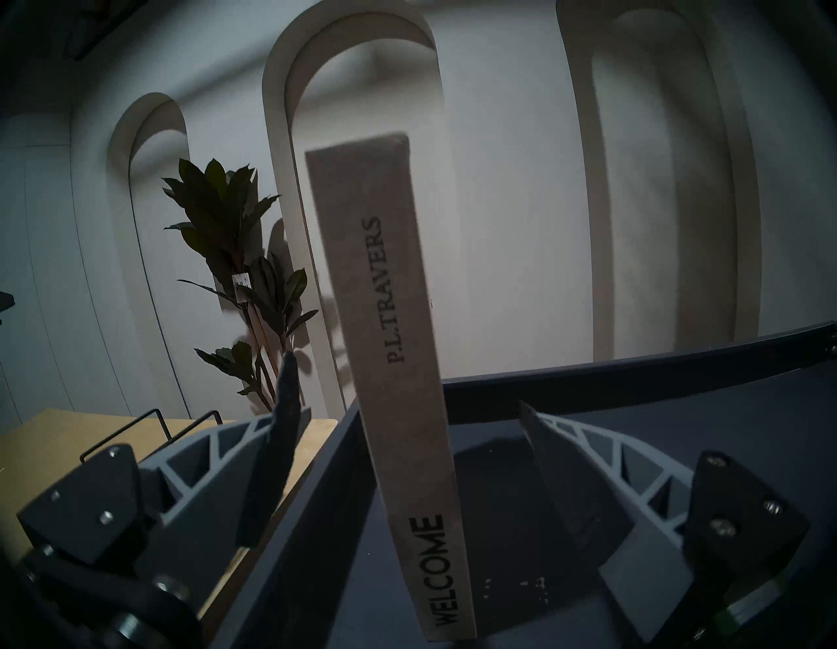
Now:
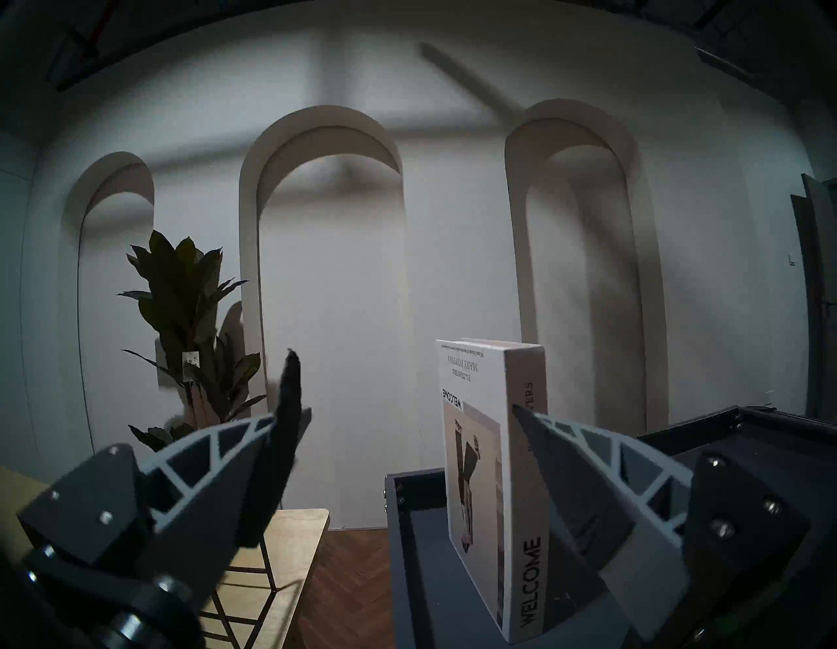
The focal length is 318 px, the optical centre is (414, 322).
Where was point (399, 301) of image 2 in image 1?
[446, 200]
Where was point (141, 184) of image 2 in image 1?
[174, 120]
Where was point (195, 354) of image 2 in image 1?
[245, 275]
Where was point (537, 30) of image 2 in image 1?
out of view
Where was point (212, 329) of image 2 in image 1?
[259, 250]
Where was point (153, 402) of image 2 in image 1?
[218, 325]
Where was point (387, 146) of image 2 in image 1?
[418, 24]
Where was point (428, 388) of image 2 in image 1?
[480, 294]
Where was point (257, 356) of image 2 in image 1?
[302, 272]
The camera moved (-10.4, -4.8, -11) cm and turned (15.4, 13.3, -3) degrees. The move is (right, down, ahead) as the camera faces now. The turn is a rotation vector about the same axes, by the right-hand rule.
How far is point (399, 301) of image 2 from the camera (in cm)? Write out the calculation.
In image 1: (446, 200)
Lens distortion: small
Without the rotation = (446, 200) rotated by (-15.4, -13.3, 3) degrees = (376, 291)
Disparity in x = 376 - 399 = -23 px
Pixels from centre = 376 - 414 = -38 px
Depth = (focal length × move right - pixels from centre × move ahead) / disparity = (318 × (-10.4) - (-38) × (-11)) / (-23) = (-3307.2 - 418) / (-23) = -3725.2 / (-23) = 162.0 cm
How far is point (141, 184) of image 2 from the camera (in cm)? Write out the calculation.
In image 1: (174, 120)
Lens distortion: too large to triangulate
Depth by eye ≈ 161.8 cm
